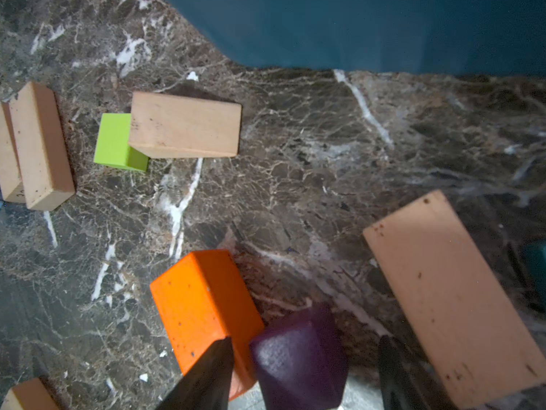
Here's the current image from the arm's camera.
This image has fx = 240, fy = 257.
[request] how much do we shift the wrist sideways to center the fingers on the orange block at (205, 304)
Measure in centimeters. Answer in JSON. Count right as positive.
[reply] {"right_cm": -4.2}
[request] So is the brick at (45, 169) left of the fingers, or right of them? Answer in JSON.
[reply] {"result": "left"}
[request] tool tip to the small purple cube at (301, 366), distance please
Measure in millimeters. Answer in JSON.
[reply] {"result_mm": 5}
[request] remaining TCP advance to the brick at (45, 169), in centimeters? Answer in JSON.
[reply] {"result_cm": 10.0}
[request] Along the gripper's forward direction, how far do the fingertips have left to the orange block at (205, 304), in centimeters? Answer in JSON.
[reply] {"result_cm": 1.5}
